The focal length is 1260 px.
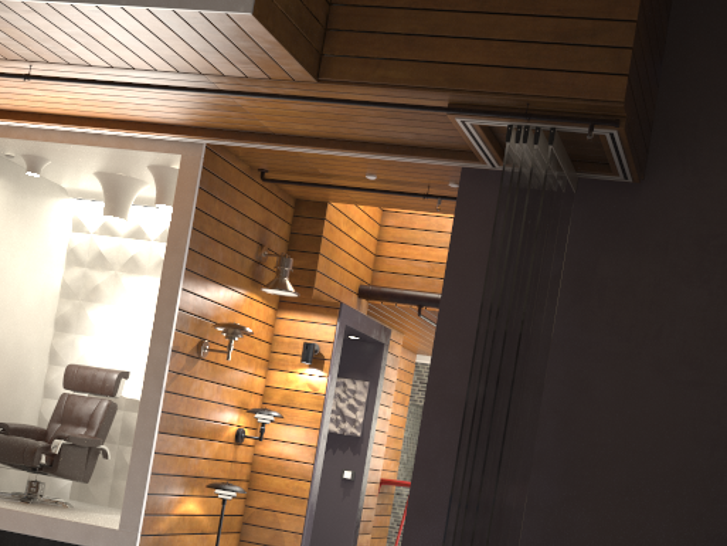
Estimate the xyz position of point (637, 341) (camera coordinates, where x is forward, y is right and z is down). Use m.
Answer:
(7.37, 1.61, 0.40)

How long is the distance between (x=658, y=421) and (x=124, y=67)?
361 centimetres

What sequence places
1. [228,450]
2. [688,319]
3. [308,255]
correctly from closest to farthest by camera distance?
[688,319] < [228,450] < [308,255]

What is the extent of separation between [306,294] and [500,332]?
3.37m

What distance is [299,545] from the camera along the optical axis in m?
9.36

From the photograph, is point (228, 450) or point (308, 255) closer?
point (228, 450)

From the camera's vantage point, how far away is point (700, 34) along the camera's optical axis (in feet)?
25.0

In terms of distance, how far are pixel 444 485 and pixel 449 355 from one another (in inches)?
31.4

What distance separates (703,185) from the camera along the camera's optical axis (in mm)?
7432

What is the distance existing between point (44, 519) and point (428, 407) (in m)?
2.64

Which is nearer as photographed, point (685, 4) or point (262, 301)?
point (685, 4)

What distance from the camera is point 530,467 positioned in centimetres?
716

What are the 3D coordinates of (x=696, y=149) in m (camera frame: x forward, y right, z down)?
(7.49, 1.96, -0.72)

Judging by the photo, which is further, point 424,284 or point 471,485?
point 424,284

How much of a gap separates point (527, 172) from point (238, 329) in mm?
2526

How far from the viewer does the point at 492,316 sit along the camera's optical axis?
6.48 m

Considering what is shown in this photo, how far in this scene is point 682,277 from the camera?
7365 millimetres

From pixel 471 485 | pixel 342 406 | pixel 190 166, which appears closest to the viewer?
pixel 471 485

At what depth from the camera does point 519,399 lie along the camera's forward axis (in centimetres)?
655

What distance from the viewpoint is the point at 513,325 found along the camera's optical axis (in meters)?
6.55

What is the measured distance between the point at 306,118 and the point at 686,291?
7.97 feet

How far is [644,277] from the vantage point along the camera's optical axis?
24.4ft

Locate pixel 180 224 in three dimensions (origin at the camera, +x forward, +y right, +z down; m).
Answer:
(8.20, -1.18, -0.30)
